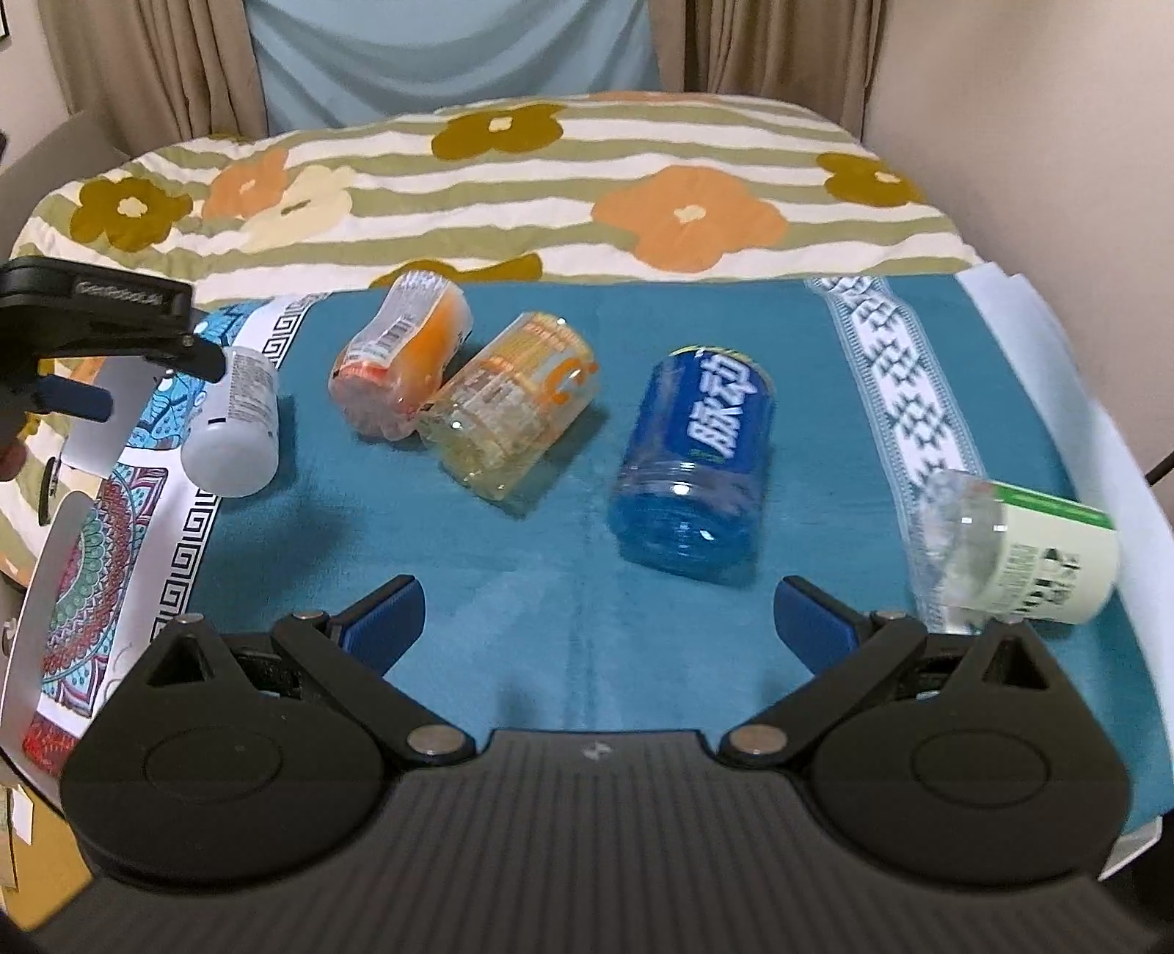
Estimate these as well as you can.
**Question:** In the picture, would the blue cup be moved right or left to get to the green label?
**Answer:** right

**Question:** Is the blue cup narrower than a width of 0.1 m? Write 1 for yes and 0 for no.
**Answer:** 1

